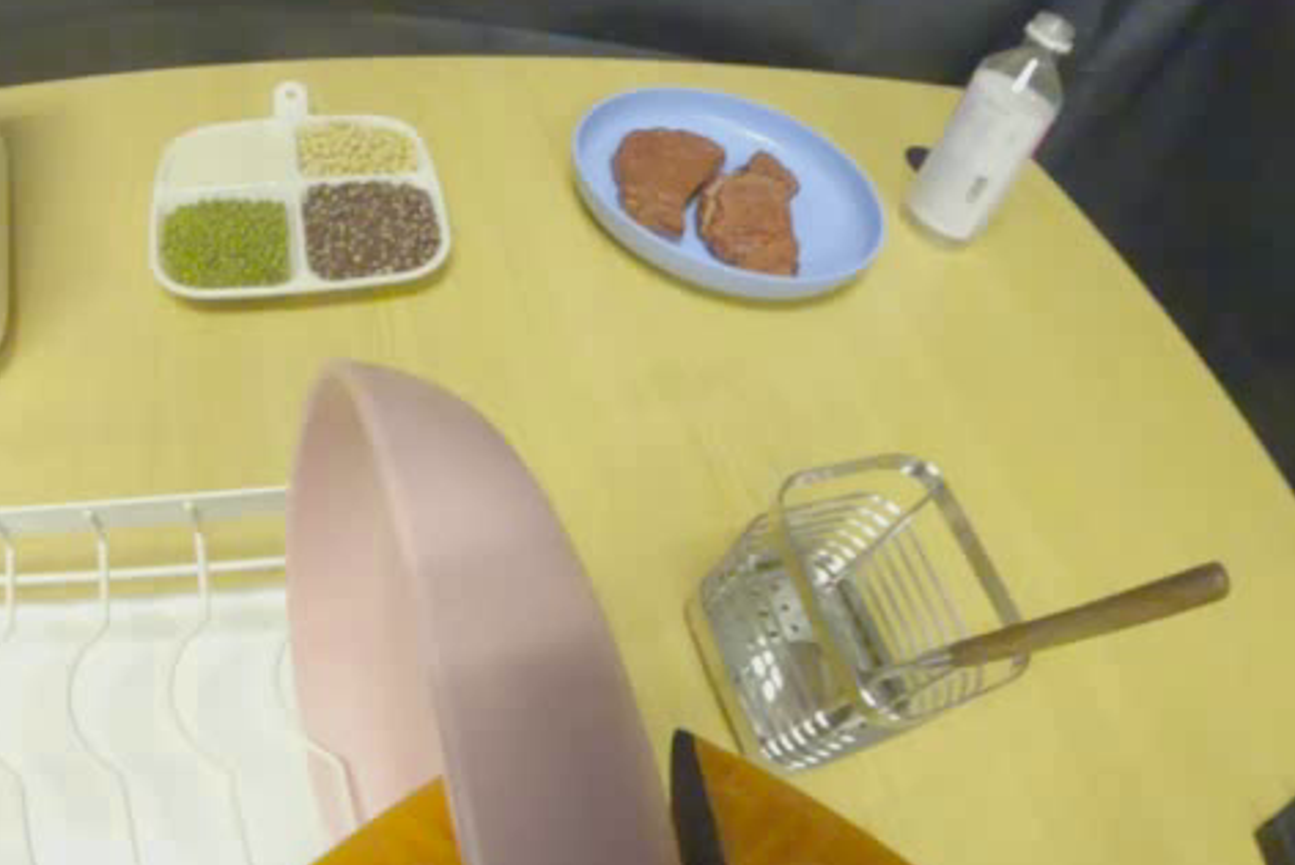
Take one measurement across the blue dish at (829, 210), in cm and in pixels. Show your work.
Actual size ≈ 20.7 cm
Opposite edges: (574, 149), (882, 241)
Apparent size = √((882 - 574)² + (241 - 149)²) = 321 px
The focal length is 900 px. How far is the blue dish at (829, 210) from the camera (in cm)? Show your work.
Depth = focal length × actual size / apparent size = 900 × 20.7 / 321 = 58.0 cm
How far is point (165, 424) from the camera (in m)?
0.363
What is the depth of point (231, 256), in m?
0.420
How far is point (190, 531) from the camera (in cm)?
32.4
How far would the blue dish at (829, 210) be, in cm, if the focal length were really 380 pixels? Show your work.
Depth = focal length × actual size / apparent size = 380 × 20.7 / 321 = 24.5 cm
